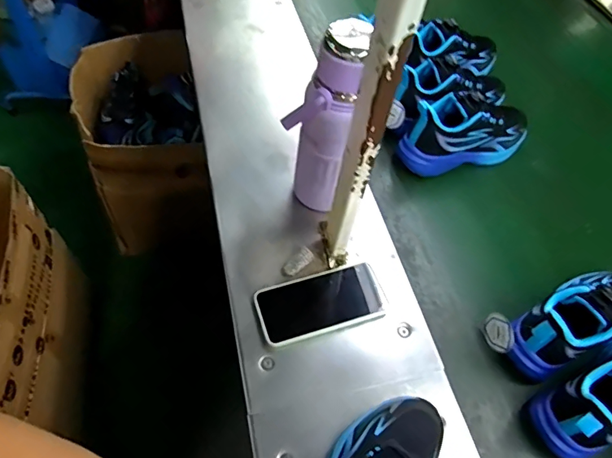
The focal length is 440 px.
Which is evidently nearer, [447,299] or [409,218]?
[447,299]

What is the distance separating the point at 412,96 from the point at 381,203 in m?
0.190

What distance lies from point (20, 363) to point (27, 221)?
0.271 meters

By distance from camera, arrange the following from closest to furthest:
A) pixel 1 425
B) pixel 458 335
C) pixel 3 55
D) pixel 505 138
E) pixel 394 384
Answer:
pixel 1 425, pixel 394 384, pixel 458 335, pixel 505 138, pixel 3 55

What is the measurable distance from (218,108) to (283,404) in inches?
19.80

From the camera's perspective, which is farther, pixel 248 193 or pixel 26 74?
pixel 26 74

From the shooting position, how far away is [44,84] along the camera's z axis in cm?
167.4

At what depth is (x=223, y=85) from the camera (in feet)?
2.684

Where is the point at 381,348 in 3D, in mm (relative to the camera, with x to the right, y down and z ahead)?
(93, 147, 547)

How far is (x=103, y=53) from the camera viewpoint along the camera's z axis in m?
1.178

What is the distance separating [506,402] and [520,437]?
4.0 cm

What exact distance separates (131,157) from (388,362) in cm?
78.3

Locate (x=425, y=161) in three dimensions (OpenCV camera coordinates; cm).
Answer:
(19.4, -11.0, 71.9)

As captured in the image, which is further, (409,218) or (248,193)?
(409,218)

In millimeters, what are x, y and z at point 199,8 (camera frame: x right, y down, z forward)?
(-219, -453, 913)

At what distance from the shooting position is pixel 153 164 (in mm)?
1061

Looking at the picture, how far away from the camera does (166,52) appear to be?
1.276 metres

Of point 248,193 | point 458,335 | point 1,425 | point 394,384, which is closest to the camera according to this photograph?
point 1,425

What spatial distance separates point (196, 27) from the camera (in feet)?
3.039

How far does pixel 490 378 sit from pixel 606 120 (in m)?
0.784

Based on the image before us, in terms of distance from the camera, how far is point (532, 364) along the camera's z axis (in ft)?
1.719

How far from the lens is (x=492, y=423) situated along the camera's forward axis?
0.530m

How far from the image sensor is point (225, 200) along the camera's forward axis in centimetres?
66.5
